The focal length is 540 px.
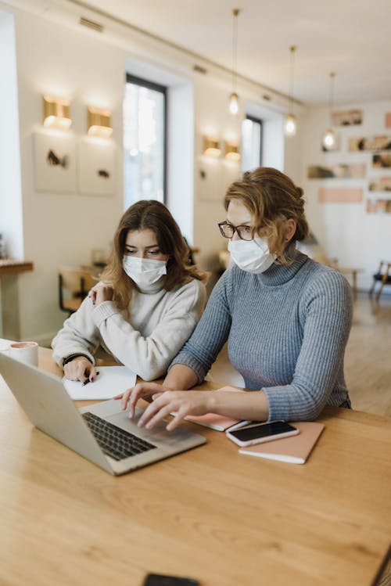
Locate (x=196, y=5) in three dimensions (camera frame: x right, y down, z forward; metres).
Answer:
(0.01, -2.51, 4.69)

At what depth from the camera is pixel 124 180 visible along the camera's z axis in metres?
6.03

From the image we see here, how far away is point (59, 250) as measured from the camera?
196 inches

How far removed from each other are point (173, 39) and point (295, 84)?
253 cm

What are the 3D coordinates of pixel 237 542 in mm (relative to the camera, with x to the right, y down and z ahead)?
(64, 380, 819)

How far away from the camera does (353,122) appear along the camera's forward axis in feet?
28.4

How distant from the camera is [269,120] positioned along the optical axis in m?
8.94

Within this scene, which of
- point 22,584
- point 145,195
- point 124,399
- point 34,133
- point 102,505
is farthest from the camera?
point 145,195

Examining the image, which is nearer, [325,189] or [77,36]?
[77,36]

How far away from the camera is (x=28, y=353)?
1640mm

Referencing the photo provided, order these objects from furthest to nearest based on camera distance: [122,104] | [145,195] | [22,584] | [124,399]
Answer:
[145,195] → [122,104] → [124,399] → [22,584]

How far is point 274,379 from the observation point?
1.51m

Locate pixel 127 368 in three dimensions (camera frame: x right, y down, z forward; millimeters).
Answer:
(-216, 242, 1711)

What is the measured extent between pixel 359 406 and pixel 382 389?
1.67ft

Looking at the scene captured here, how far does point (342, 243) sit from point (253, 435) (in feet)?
27.2

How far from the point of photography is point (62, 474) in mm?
1026

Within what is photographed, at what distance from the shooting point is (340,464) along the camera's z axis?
3.51ft

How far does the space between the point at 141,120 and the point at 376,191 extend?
4.19 meters

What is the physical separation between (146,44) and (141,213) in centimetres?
431

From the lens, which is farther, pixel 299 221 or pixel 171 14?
pixel 171 14

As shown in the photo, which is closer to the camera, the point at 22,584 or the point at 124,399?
the point at 22,584

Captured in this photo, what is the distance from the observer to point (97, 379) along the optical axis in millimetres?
1593

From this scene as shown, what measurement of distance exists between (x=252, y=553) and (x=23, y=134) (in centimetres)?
438
